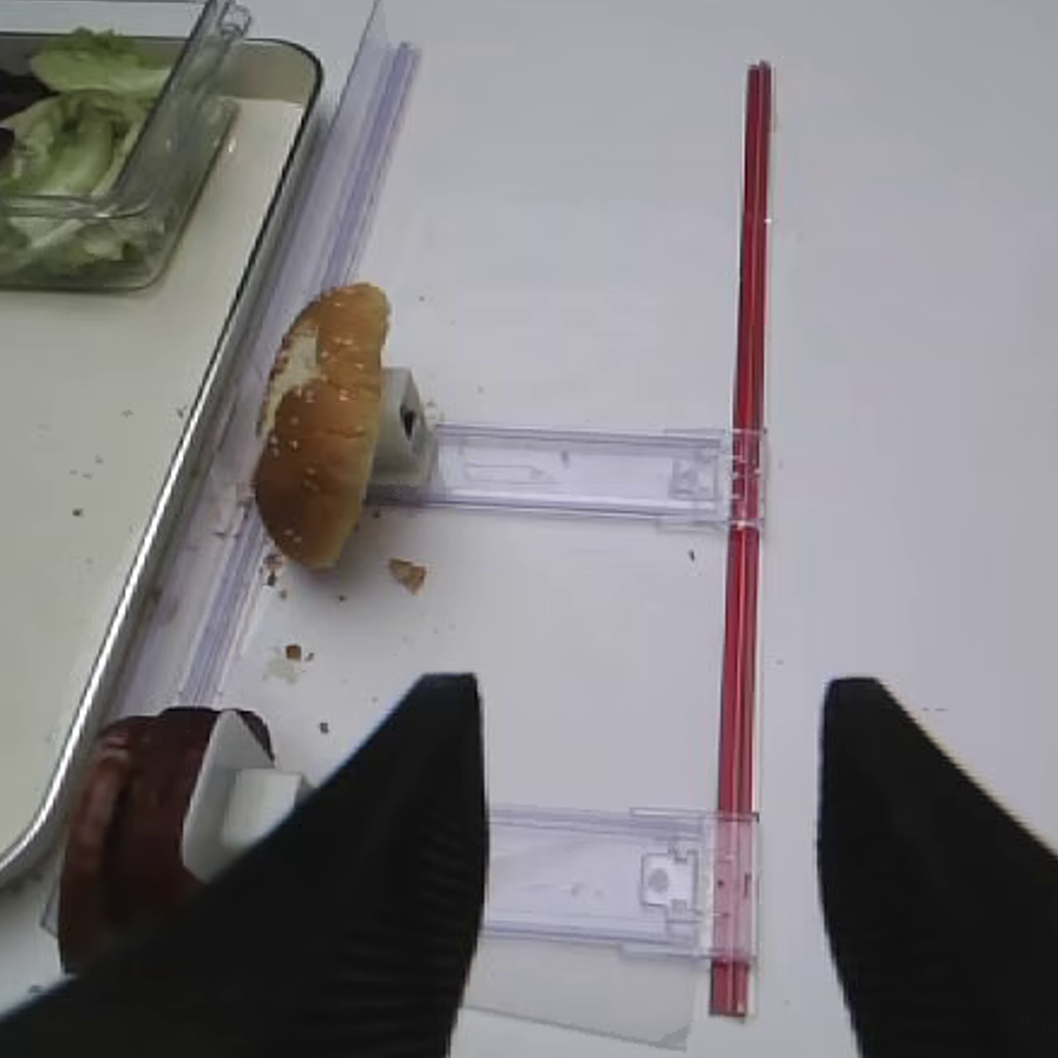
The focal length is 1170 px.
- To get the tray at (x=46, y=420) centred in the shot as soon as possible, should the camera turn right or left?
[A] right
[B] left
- [B] left
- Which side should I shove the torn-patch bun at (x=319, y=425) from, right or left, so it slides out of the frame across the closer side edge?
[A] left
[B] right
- [B] right
